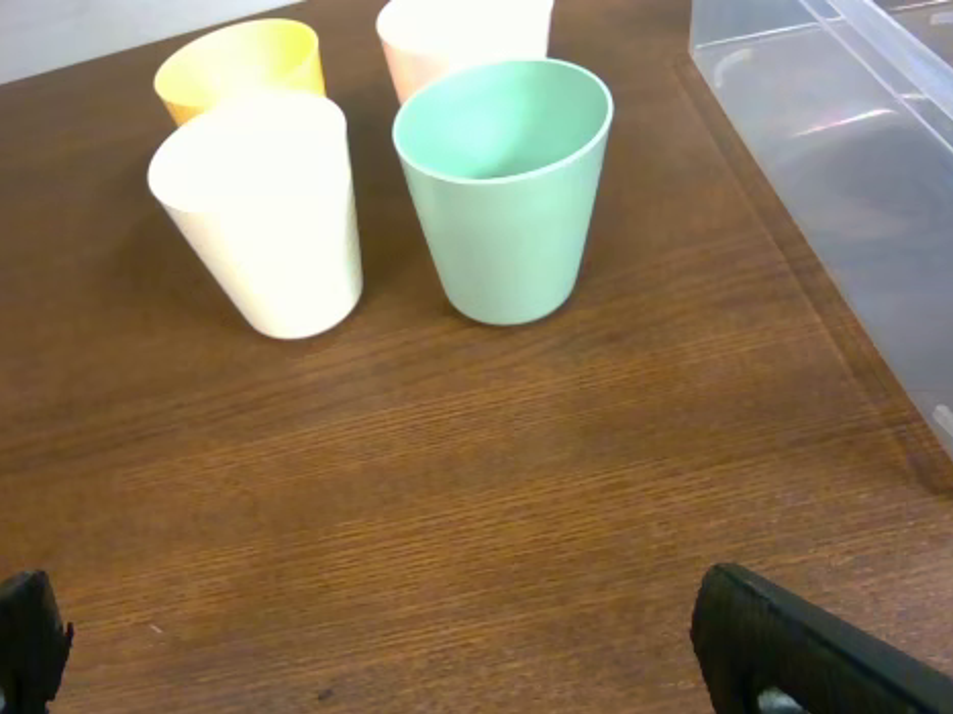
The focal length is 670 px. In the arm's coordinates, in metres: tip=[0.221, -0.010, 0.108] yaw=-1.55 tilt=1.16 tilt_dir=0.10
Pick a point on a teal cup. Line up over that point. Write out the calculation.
Teal cup: at (503, 129)
Spot straight below the gripper: below the image
Error right in the image ~ 0.037 m
Error up in the image ~ 0.214 m
Image right, in the arm's axes = (cos(yaw), sin(yaw)) = (cos(-1.55), sin(-1.55)) = (0.021, -1.000)
Image up, in the arm's axes = (-sin(yaw), cos(yaw)) = (1.000, 0.021)
Move = error right * image right + error up * image up = 0.037 * (0.021, -1.000) + 0.214 * (1.000, 0.021) = (0.215, -0.033) m
Target = tip + move = (0.221, -0.010) + (0.215, -0.033) = (0.436, -0.043) m
Length of the move = sqrt(0.215**2 + (-0.033)**2) = 0.218 m
Lined up already (within 0.02 m)? 0.218 >= 0.02, so no
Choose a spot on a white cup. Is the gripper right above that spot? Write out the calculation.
White cup: at (249, 172)
Spot straight below the gripper: below the image
Error right in the image ~ -0.070 m
Error up in the image ~ 0.208 m
Image right, in the arm's axes = (cos(yaw), sin(yaw)) = (cos(-1.55), sin(-1.55)) = (0.021, -1.000)
Image up, in the arm's axes = (-sin(yaw), cos(yaw)) = (1.000, 0.021)
Move = error right * image right + error up * image up = -0.070 * (0.021, -1.000) + 0.208 * (1.000, 0.021) = (0.207, 0.074) m
Target = tip + move = (0.221, -0.010) + (0.207, 0.074) = (0.428, 0.064) m
Length of the move = sqrt(0.207**2 + 0.074**2) = 0.220 m
Lined up (within 0.02 m)? 0.220 >= 0.02, so no
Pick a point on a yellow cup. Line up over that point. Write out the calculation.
Yellow cup: at (258, 54)
Spot straight below the gripper: below the image
Error right in the image ~ -0.074 m
Error up in the image ~ 0.294 m
Image right, in the arm's axes = (cos(yaw), sin(yaw)) = (cos(-1.55), sin(-1.55)) = (0.021, -1.000)
Image up, in the arm's axes = (-sin(yaw), cos(yaw)) = (1.000, 0.021)
Move = error right * image right + error up * image up = -0.074 * (0.021, -1.000) + 0.294 * (1.000, 0.021) = (0.292, 0.080) m
Target = tip + move = (0.221, -0.010) + (0.292, 0.080) = (0.513, 0.070) m
Length of the move = sqrt(0.292**2 + 0.080**2) = 0.303 m
Lined up already (within 0.02 m)? 0.303 >= 0.02, so no
